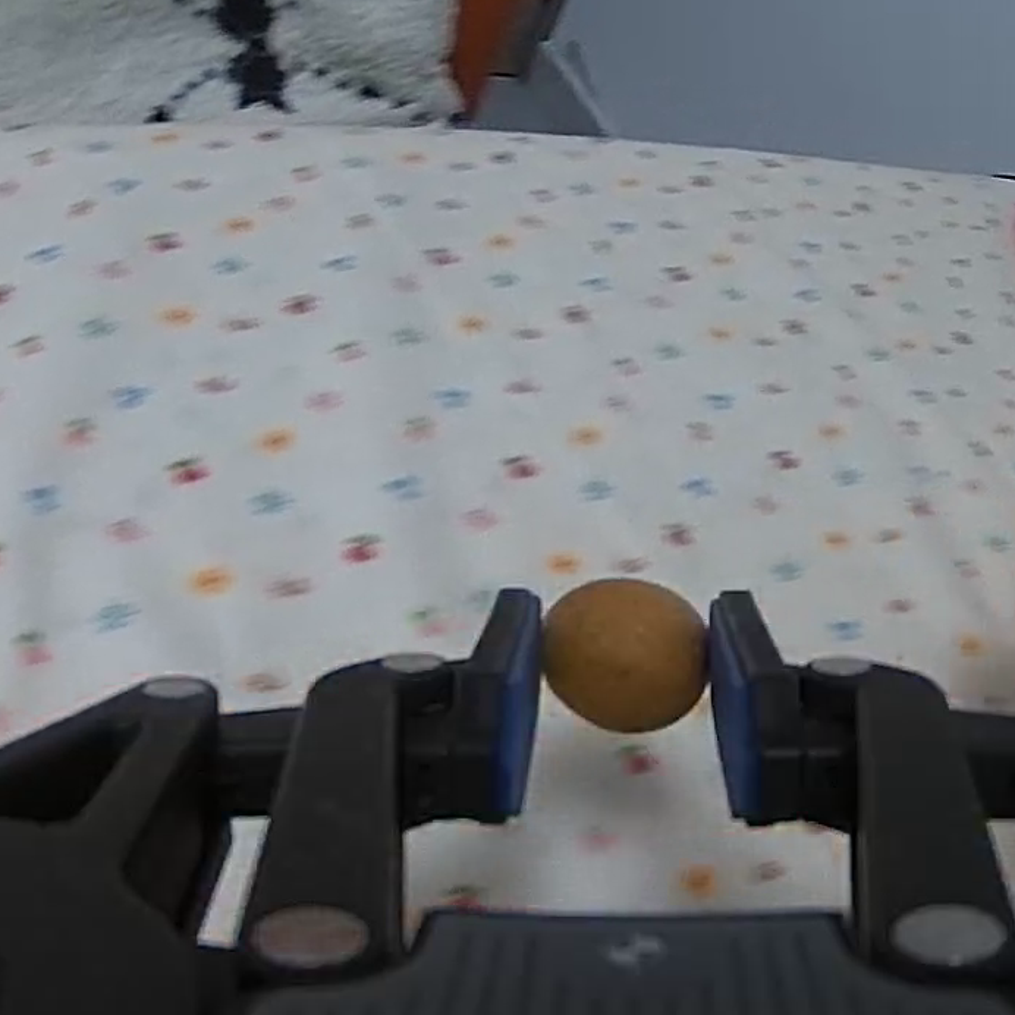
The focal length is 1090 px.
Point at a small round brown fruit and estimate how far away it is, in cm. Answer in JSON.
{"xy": [599, 621], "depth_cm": 13.9}
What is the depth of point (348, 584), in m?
0.24
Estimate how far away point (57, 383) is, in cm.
24.7
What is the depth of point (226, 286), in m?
0.30
